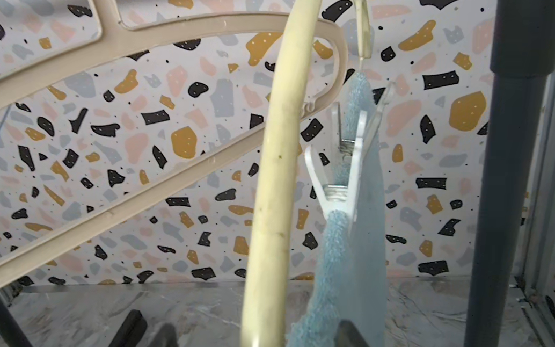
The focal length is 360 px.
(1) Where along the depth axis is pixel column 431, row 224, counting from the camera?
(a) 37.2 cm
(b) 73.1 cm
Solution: b
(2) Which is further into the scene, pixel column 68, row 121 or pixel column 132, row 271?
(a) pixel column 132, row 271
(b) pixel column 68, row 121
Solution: a
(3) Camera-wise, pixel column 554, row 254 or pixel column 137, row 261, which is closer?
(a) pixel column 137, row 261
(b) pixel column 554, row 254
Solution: b
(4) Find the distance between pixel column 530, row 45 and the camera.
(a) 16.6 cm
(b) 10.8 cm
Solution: a
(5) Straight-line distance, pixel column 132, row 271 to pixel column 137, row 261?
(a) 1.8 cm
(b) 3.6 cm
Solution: b
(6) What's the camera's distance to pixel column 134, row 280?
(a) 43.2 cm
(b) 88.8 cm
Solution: b
